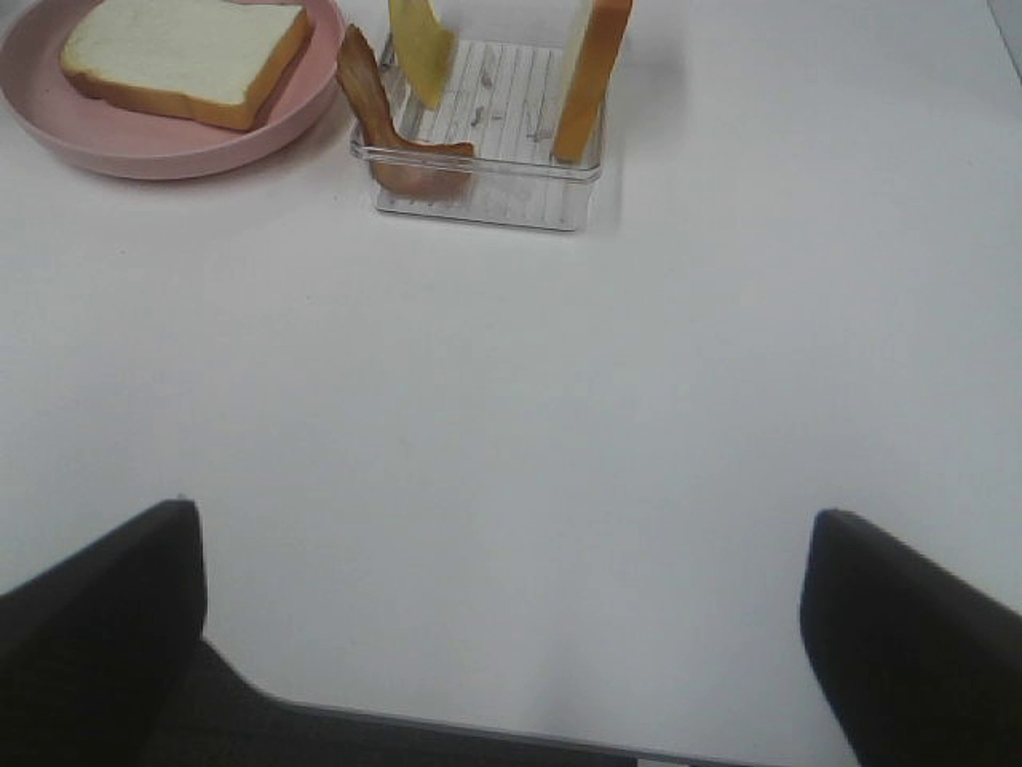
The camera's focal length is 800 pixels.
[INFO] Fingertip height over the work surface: 211 millimeters
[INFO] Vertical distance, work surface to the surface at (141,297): 0 millimeters
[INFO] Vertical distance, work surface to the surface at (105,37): 28 millimeters
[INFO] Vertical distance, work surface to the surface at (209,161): 20 millimeters
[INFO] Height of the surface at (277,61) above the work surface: 17 millimeters
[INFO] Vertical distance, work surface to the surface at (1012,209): 0 millimeters
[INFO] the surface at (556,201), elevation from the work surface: 23 millimeters
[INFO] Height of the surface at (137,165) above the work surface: 20 millimeters
